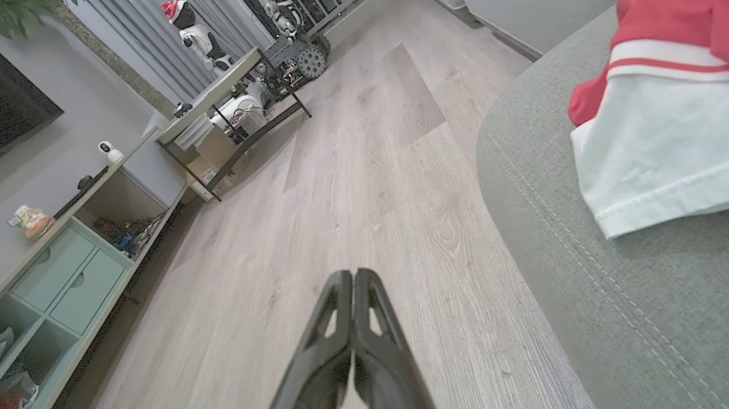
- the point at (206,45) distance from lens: 3.184 m
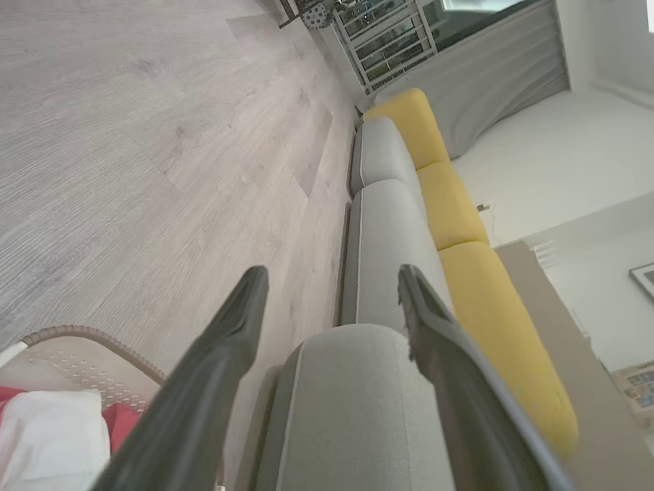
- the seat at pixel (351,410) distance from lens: 0.587 m
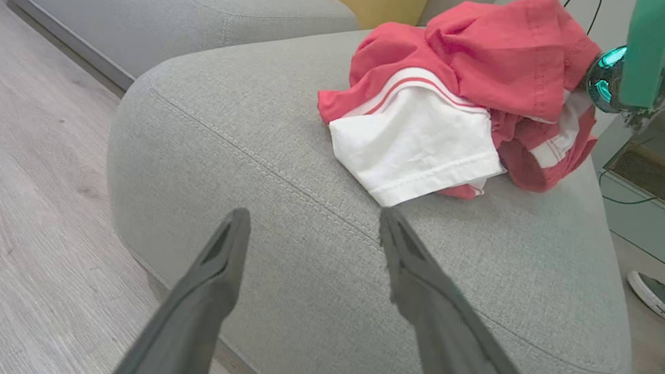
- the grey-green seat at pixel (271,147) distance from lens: 0.288 m
